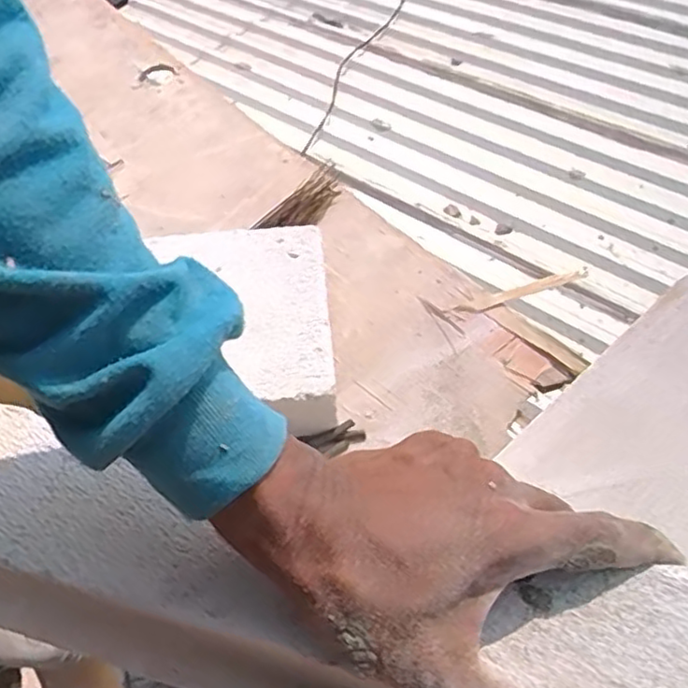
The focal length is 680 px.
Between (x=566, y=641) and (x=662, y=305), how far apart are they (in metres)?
0.416

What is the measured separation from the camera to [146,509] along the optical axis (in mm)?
300

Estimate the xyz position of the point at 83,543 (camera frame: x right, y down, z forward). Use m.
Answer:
(-0.113, 0.086, 0.294)

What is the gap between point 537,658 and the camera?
0.246m

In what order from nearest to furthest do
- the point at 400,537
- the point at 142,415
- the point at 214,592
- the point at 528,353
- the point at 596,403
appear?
the point at 142,415 → the point at 400,537 → the point at 214,592 → the point at 596,403 → the point at 528,353

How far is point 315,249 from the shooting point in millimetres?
649

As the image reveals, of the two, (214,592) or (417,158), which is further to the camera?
(417,158)

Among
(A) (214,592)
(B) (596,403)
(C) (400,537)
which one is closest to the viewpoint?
(C) (400,537)

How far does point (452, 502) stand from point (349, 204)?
0.592 meters

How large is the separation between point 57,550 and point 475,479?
181 mm

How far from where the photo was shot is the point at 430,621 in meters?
0.228

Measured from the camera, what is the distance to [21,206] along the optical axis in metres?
0.202

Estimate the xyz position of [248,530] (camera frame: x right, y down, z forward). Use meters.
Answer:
(-0.033, 0.065, 0.235)

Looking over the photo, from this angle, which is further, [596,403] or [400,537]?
[596,403]

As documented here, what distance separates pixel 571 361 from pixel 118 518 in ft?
1.477

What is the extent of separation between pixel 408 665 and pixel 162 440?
0.111 metres

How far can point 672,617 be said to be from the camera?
9.81 inches

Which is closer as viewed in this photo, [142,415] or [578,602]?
[142,415]

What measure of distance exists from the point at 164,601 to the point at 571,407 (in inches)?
14.34

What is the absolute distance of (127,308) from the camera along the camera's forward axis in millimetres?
213

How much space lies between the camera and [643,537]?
25.8 cm

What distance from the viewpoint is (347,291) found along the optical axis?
71.3 centimetres

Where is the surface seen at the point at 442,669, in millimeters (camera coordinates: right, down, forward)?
(33, 108, 225)
